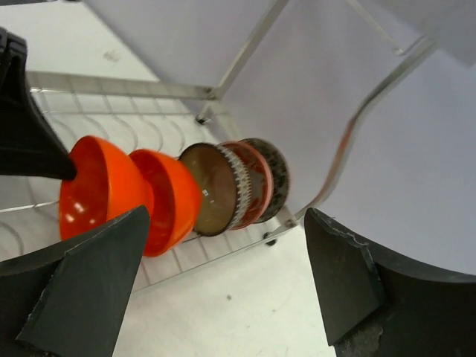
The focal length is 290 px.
Measure how far the plain orange bowl at 177,193 is from the gripper's fingertips.
A) 5 inches
B) 10 inches
C) 7 inches
D) 14 inches
A
